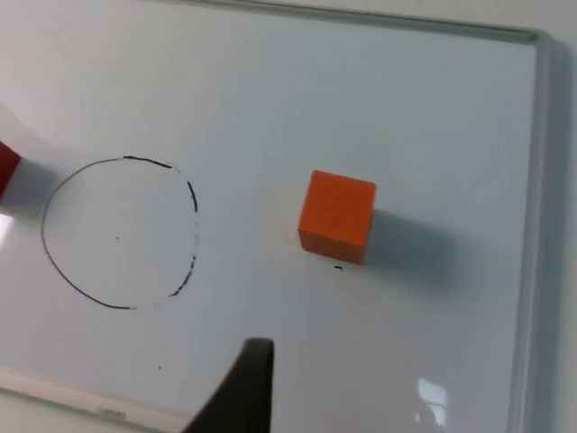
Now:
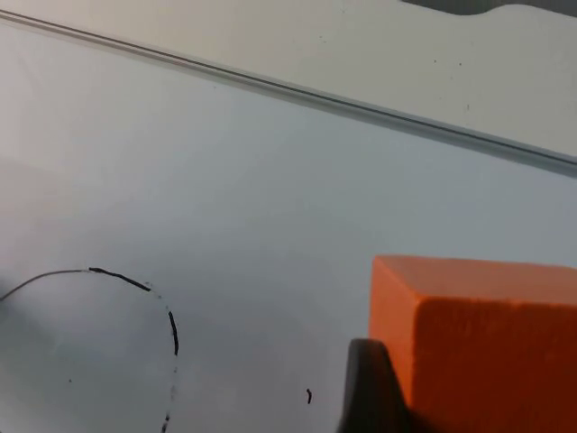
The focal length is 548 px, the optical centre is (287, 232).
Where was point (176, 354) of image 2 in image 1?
[196, 211]
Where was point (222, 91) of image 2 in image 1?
[216, 14]
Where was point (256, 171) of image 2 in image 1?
[248, 71]
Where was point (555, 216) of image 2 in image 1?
[500, 74]
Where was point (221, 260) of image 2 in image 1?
[225, 140]
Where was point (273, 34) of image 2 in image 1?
out of view
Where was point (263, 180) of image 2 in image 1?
[255, 77]
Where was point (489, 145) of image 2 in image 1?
[441, 26]
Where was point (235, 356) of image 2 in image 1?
[242, 209]
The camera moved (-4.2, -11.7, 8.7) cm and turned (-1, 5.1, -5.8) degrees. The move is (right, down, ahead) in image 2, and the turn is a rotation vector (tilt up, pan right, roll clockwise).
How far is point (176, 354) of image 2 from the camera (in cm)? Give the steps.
Match in image 1: (196, 211)
Lens distortion: small
With the camera's turn undone = (196, 211) rotated by (1, -5.1, 5.8) degrees = (148, 189)
Parallax in y = 189 − 354 = -165 px
Pixels from centre = 189 − 232 = -43 px
Depth = (focal length × move down − pixels from centre × move ahead) / parallax = (548 × (-11.7) − (-43) × 8.7) / (-165) = (-6411.6 − (-374.1)) / (-165) = -6037.5 / (-165) = 36.6 cm
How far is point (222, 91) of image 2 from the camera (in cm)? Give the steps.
Match in image 1: (216, 14)
Lens distortion: small
With the camera's turn undone = (216, 14) rotated by (1, -5.1, 5.8) degrees = (189, -9)
Parallax in y = -9 − 91 = -100 px
Pixels from centre = -9 − 232 = -241 px
Depth = (focal length × move down − pixels from centre × move ahead) / parallax = (548 × (-11.7) − (-241) × 8.7) / (-100) = (-6411.6 − (-2096.7)) / (-100) = -4314.9 / (-100) = 43.1 cm
